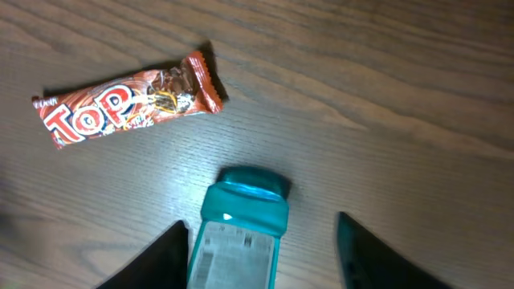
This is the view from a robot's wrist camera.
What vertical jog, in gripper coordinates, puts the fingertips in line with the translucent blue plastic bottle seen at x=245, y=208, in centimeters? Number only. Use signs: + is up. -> -6.9
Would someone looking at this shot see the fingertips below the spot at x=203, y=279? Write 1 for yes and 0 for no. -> 0
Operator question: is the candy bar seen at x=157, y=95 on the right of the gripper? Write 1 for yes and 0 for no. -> 0
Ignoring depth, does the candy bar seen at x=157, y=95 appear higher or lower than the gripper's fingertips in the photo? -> higher
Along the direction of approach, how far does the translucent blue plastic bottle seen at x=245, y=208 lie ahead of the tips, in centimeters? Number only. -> 10.4
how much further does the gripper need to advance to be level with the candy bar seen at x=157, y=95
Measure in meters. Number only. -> 0.140
